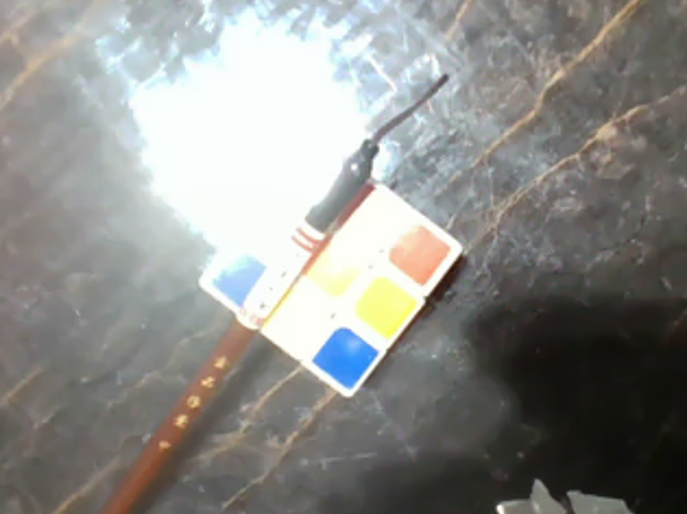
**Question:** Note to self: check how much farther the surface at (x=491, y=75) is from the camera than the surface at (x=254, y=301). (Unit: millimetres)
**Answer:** Approx. 60 mm

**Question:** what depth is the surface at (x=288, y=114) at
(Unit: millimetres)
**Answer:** Approx. 334 mm

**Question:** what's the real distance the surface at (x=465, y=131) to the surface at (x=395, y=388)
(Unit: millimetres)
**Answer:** Approx. 90 mm

